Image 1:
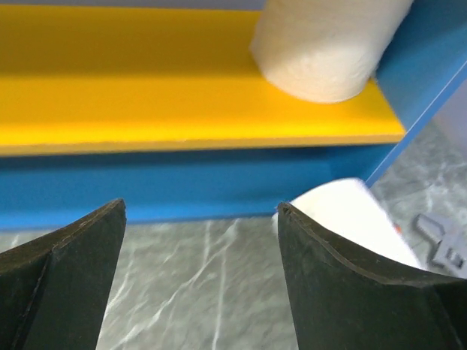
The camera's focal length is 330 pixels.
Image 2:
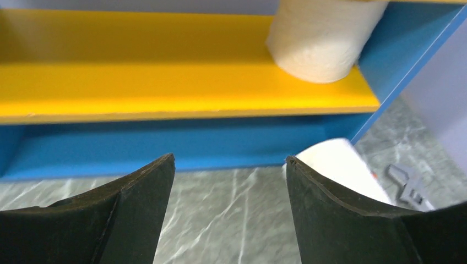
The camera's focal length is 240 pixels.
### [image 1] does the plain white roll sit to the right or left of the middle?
right

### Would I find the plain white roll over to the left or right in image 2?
right

